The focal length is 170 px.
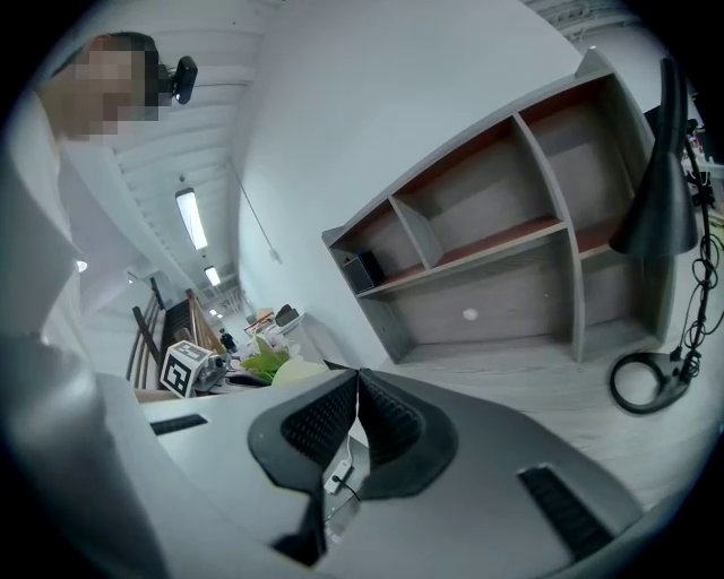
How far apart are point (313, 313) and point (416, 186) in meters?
1.263

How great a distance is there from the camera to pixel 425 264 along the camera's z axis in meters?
0.381

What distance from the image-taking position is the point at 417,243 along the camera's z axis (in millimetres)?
374

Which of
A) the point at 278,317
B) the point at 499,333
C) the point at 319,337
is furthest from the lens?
the point at 319,337

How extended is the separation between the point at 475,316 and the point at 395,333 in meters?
0.314

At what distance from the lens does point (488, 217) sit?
0.349 metres

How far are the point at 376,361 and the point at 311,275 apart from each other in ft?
2.376

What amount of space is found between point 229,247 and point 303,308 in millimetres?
2828

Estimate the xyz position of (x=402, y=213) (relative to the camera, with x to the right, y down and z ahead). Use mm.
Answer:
(88, -170, 365)

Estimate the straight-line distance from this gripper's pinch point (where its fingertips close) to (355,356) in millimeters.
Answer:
1263

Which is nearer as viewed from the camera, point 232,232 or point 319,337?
point 319,337

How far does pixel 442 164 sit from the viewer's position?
0.986ft

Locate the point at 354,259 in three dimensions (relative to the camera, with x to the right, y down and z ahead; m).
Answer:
(-0.029, -0.092, 0.552)

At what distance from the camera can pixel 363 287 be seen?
0.577m

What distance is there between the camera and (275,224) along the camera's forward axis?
1164 millimetres

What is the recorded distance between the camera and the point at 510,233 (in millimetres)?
288

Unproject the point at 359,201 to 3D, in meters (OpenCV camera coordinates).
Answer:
(-0.016, -0.322, 0.600)

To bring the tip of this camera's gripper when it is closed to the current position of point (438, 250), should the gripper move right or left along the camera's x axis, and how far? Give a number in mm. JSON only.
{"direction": "right", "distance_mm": 210}

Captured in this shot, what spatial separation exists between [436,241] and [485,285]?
195 mm

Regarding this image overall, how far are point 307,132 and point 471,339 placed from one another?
1.076m

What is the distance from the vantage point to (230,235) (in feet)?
8.487

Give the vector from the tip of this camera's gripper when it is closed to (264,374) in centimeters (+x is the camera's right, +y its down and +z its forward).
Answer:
(-16.8, 10.0, 15.0)

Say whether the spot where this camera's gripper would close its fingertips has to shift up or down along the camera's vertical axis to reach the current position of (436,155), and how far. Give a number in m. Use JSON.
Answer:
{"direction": "up", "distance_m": 0.306}

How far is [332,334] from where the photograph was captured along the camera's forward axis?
4.440 feet

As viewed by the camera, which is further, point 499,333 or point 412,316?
point 412,316

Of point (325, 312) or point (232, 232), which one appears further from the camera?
point (232, 232)

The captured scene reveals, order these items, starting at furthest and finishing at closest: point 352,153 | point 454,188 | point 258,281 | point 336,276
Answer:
point 258,281 > point 336,276 > point 352,153 > point 454,188
